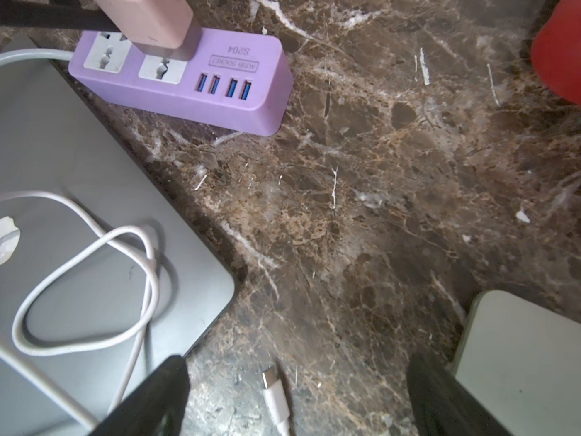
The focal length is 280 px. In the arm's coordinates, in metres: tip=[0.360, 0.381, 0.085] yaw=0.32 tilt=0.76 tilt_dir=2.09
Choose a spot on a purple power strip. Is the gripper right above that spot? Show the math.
Purple power strip: pixel (231, 91)
Going straight down, the gripper lands at: (320, 339)
Gap right in the picture ≈ -0.050 m
Gap up in the picture ≈ 0.136 m
Picture right, in the arm's axes = (cos(yaw), sin(yaw)) = (cos(0.32), sin(0.32)) = (0.949, 0.315)
Picture up, in the arm's axes = (-sin(yaw), cos(yaw)) = (-0.315, 0.949)
Move = gap right × picture right + gap up × picture up = -0.050 × (0.949, 0.315) + 0.136 × (-0.315, 0.949) = (-0.090, 0.113) m
New position = tip + move = (0.360, 0.381) + (-0.090, 0.113) = (0.270, 0.494) m
Length of the move = √((-0.090)² + 0.113²) = 0.144 m
Lined up (within 0.02 m)? 0.144 ≥ 0.02, so no
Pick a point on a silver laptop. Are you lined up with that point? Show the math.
Silver laptop: pixel (23, 127)
Going straight down, the gripper lands at: (320, 339)
Gap right in the picture ≈ -0.234 m
Gap up in the picture ≈ 0.141 m
Picture right, in the arm's axes = (cos(yaw), sin(yaw)) = (cos(0.32), sin(0.32)) = (0.949, 0.315)
Picture up, in the arm's axes = (-sin(yaw), cos(yaw)) = (-0.315, 0.949)
Move = gap right × picture right + gap up × picture up = -0.234 × (0.949, 0.315) + 0.141 × (-0.315, 0.949) = (-0.266, 0.060) m
New position = tip + move = (0.360, 0.381) + (-0.266, 0.060) = (0.094, 0.441) m
Length of the move = √((-0.266)² + 0.060²) = 0.273 m
Lined up (within 0.02 m)? 0.273 ≥ 0.02, so no
